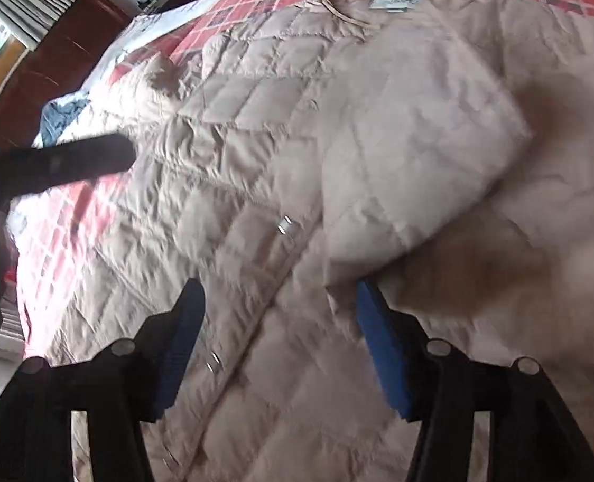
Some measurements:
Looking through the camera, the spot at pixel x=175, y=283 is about 23.1 centimeters away.
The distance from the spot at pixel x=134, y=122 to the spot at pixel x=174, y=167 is 14.8 centimeters.
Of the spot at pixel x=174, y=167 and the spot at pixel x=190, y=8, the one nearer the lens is the spot at pixel x=174, y=167.
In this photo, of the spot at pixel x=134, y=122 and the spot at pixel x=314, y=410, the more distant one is the spot at pixel x=134, y=122.
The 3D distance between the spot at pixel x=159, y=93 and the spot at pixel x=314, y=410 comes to 35.4 centimeters.
